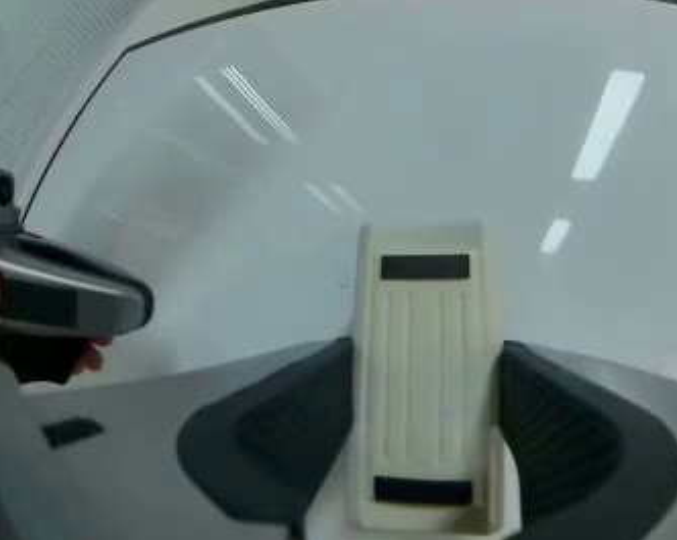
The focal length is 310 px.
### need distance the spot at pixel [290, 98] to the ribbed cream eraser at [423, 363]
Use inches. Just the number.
9.6

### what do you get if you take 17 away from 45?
28

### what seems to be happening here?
picking up or moving a cream ribbed object

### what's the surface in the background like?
it's a smooth, glossy white surface with bright light reflections on it.

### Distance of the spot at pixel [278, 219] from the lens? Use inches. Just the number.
8.3

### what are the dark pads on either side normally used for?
they're normally used for gripping and holding things.

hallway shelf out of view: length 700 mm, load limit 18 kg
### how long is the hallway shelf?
the hallway shelf is 700 mm long.

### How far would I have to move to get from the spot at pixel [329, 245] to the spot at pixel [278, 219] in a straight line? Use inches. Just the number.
1.8

